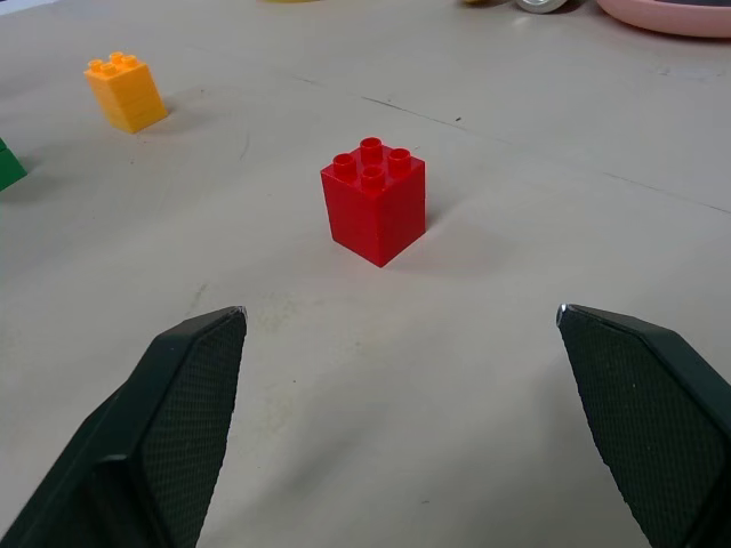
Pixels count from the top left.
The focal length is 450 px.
Is it more than 32 cm from the camera to the surface at <562, 168>? True or false? false
Is it more than 9 cm from the camera to the surface at <281, 319>? True or false? true
Is it more than 8 cm from the camera to the surface at <427, 279>? True or false? true
